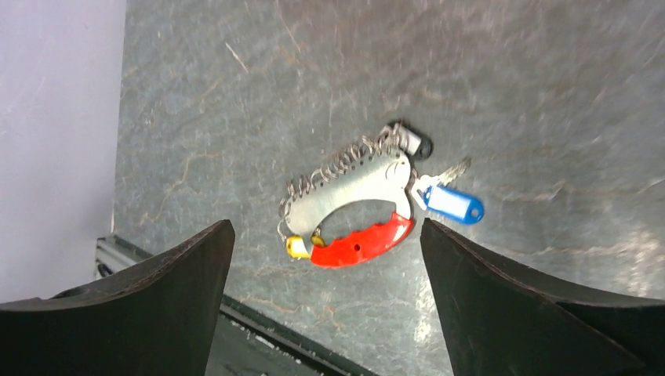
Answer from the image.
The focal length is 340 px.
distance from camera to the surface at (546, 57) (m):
0.230
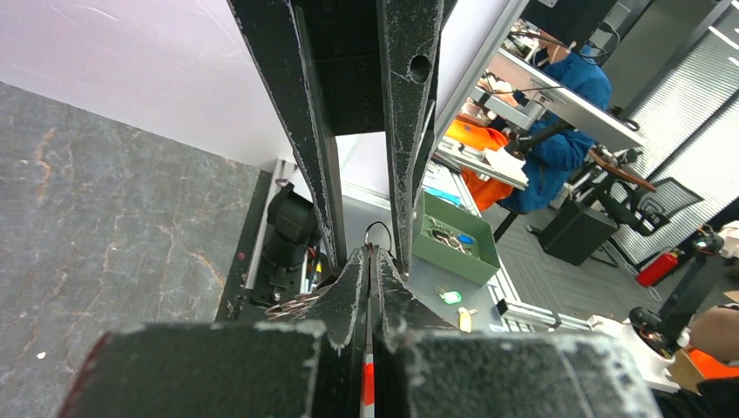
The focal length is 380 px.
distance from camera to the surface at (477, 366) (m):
0.031
